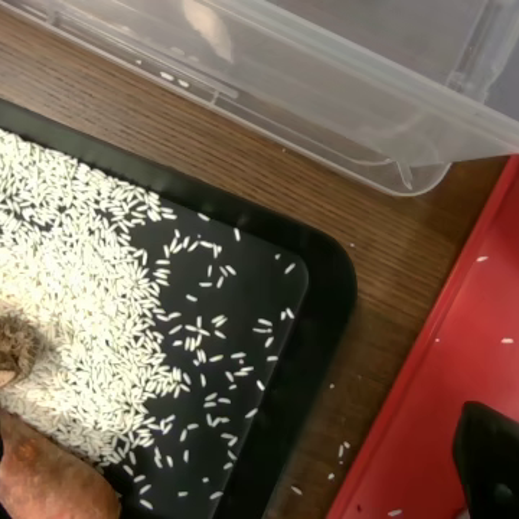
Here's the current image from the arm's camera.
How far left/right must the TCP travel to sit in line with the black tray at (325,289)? 4.7 cm right
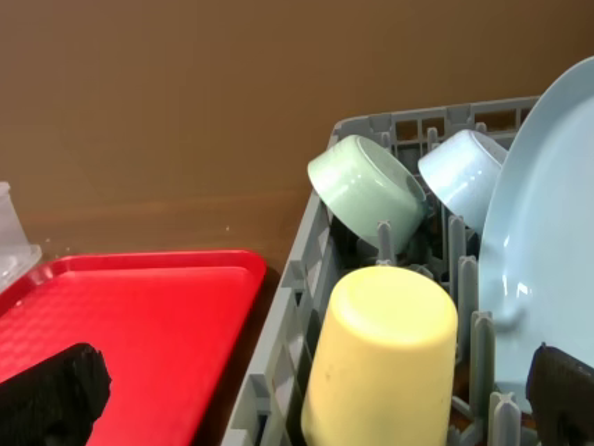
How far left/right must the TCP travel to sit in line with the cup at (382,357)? 2.6 cm right
